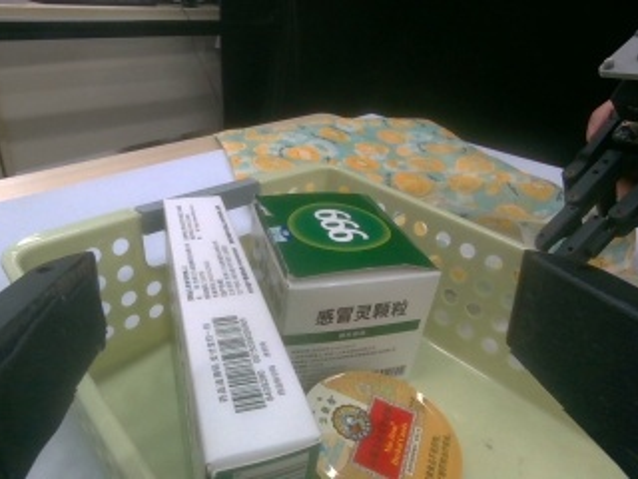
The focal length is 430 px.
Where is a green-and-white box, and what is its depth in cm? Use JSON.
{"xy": [349, 280], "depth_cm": 19.4}
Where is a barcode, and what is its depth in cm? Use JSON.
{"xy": [244, 384], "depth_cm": 11.7}
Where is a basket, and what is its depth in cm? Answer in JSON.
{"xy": [523, 442], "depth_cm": 21.6}
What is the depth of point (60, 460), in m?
0.200
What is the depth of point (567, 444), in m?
0.216
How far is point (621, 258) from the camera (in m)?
0.378
